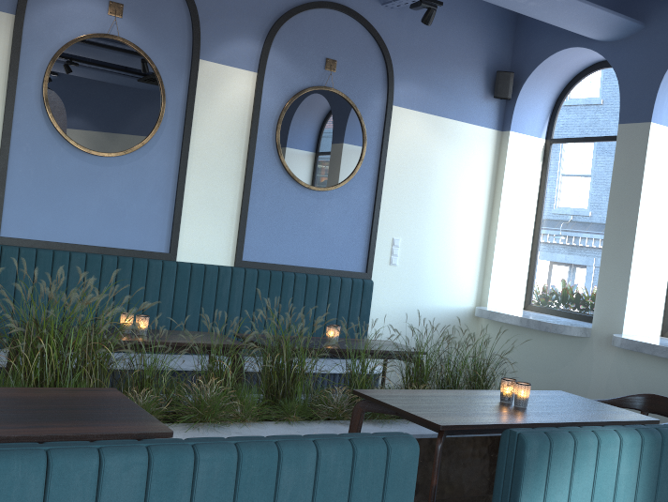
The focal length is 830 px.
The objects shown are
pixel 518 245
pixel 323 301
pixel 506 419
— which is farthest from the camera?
pixel 518 245

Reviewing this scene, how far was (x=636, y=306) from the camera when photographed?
6526 millimetres

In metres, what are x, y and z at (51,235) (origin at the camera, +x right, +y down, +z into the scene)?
(-1.96, -0.11, 5.88)

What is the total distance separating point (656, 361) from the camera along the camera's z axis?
6171mm

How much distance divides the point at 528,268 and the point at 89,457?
22.1 ft

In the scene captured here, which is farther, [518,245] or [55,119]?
[518,245]

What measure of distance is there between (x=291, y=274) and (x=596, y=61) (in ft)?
11.3

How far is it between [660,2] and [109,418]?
217 inches

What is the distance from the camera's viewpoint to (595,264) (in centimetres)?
740

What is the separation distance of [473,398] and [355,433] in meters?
2.03

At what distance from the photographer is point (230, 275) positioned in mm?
6506

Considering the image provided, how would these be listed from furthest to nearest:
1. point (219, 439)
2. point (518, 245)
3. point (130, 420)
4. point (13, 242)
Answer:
point (518, 245) → point (13, 242) → point (130, 420) → point (219, 439)

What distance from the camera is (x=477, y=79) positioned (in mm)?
7708

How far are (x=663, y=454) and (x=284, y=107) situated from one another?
4.56 m

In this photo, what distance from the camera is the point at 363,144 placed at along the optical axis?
7102 mm

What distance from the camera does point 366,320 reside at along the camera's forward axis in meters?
7.19

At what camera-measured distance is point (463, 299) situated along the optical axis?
7829mm

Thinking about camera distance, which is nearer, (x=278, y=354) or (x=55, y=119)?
(x=278, y=354)

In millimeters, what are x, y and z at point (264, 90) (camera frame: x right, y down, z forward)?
(-545, -1265, 6624)

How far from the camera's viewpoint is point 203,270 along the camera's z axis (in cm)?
639

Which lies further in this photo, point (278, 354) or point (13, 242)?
point (13, 242)

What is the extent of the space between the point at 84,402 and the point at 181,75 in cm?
367

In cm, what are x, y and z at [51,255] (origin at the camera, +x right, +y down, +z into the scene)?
(-194, 3, 582)
